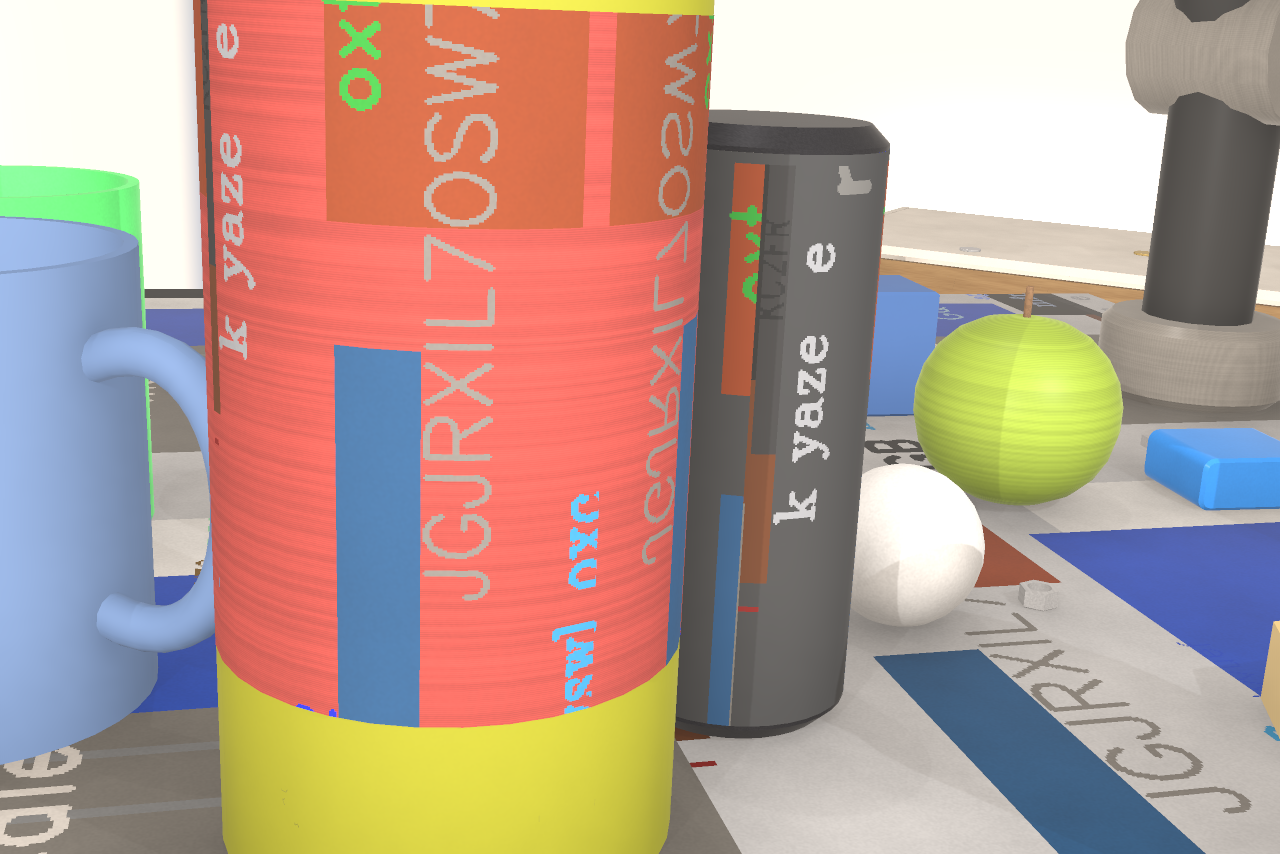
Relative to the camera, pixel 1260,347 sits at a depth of 63.1 cm.
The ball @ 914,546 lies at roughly 38.0 cm from the camera.
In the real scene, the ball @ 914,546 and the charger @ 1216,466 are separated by 17.7 cm, point to point.
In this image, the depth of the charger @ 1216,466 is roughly 50.6 cm.
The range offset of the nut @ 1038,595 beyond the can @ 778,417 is 10.3 cm.
